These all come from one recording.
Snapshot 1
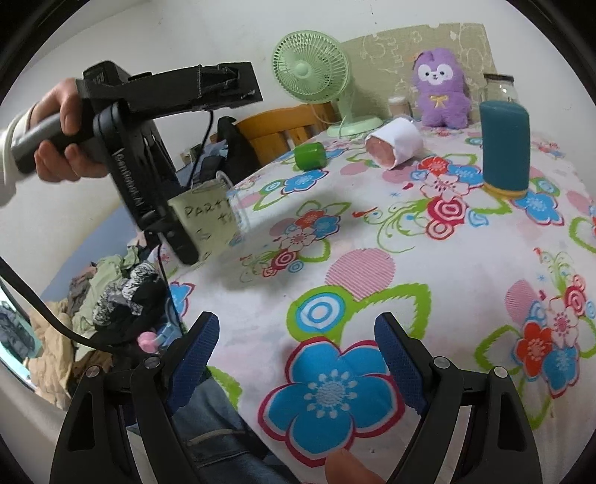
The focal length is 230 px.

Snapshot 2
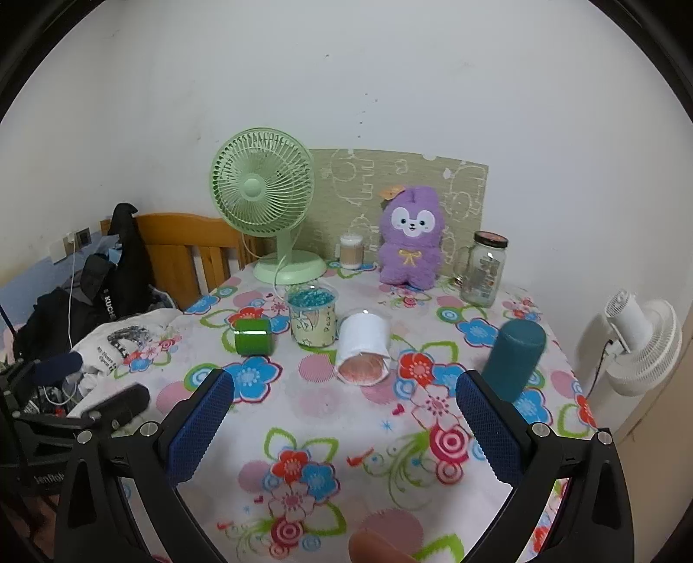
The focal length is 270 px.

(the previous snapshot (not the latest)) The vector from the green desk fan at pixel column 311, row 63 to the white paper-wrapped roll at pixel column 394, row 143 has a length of 0.345 metres.
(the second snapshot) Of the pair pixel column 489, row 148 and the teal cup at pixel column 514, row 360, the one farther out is pixel column 489, row 148.
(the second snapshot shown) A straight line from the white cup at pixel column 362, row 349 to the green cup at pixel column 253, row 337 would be 0.150 metres long.
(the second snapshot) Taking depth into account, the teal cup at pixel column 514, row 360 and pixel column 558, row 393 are 0.158 metres apart.
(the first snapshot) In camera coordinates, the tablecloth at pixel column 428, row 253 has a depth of 0.174 metres.
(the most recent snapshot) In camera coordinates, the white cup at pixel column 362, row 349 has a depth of 0.299 metres.
